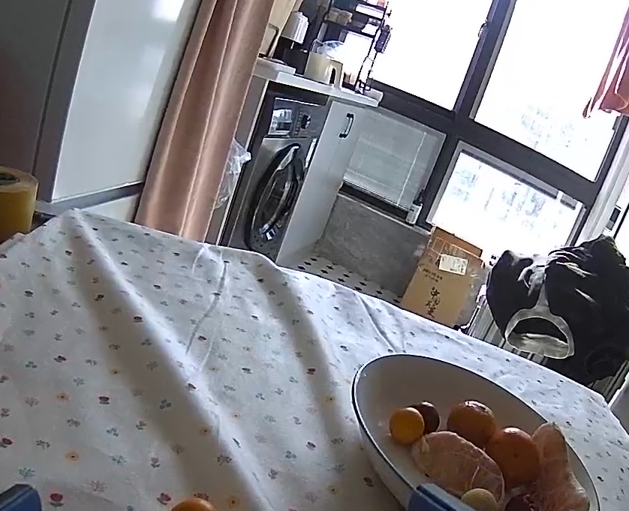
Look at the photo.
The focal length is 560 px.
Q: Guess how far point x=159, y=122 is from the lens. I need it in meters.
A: It's 1.229 meters away.
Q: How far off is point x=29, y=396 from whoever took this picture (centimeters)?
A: It's 28.3 centimeters away.
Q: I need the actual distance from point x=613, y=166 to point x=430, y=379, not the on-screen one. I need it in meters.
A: 2.572 meters or so.
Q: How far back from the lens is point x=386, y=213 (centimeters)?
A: Depth: 303.7 centimeters.
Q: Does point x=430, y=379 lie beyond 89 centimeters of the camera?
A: nope
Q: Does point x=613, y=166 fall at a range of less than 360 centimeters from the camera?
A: yep
